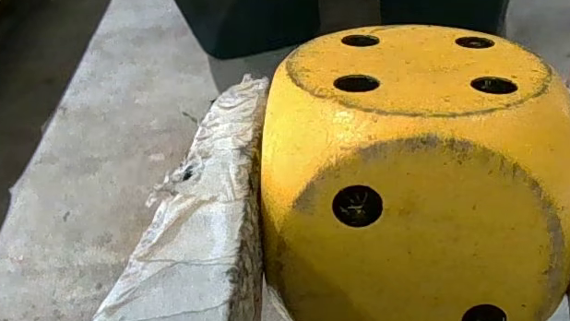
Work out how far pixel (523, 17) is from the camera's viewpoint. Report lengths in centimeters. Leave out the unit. 115.1
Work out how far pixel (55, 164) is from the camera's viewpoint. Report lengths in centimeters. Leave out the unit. 110.8
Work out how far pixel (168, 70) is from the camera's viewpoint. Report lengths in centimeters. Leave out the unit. 123.8
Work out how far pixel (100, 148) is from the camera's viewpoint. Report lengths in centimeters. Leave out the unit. 111.6
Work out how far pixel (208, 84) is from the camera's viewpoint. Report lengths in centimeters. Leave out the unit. 118.4
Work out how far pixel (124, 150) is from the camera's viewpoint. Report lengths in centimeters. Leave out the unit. 110.0
